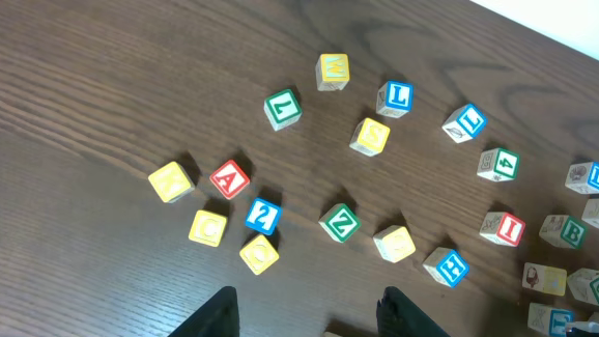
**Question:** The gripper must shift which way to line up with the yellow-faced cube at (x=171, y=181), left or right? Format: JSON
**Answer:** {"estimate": "left"}

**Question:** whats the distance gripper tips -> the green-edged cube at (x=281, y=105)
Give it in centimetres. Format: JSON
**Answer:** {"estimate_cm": 28.2}

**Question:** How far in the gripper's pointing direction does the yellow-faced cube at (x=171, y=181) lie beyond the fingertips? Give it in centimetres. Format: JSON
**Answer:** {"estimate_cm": 22.4}

